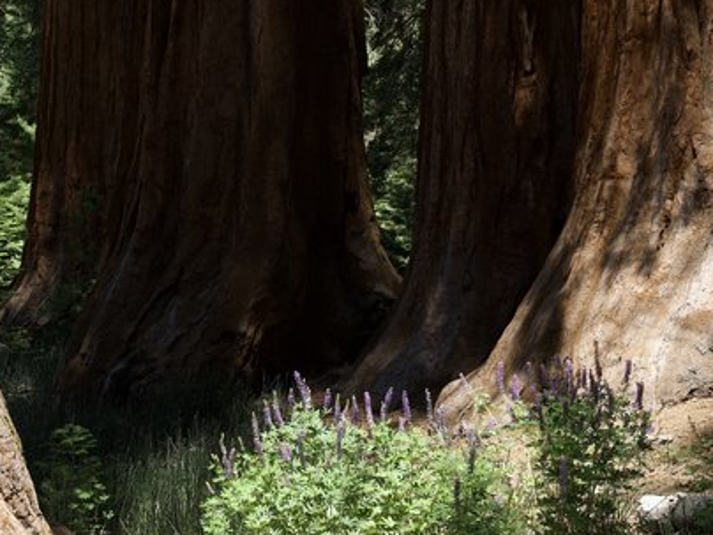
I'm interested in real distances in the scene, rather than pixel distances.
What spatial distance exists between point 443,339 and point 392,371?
35cm

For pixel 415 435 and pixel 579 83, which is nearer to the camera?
pixel 415 435

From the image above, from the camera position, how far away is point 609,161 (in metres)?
8.31

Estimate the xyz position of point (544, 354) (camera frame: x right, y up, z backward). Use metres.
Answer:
(0.92, -0.42, -8.04)

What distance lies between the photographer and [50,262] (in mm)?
14116

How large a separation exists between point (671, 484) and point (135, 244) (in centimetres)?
499

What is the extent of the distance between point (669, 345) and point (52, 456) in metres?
2.98

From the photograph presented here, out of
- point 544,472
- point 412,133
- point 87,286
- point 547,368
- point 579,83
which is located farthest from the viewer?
point 412,133

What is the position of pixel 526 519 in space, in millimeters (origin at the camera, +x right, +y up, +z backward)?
(618, -915, -5993)

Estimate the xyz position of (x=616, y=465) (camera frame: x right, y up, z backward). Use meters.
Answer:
(1.11, -0.84, -7.04)

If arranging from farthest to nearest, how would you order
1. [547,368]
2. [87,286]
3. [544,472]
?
1. [87,286]
2. [547,368]
3. [544,472]

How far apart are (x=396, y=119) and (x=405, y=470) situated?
49.7 feet

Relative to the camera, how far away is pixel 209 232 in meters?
10.6

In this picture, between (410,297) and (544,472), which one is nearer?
(544,472)

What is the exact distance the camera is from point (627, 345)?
780 cm

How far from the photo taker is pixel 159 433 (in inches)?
350

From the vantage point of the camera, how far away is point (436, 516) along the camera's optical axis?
5.58 metres

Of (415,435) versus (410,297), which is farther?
(410,297)

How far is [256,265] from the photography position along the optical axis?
1045cm

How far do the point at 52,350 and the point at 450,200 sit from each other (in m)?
3.84

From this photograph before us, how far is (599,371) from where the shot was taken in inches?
247

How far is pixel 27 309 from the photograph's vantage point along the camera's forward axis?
13.7 metres

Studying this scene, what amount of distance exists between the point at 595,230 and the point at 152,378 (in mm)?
3238
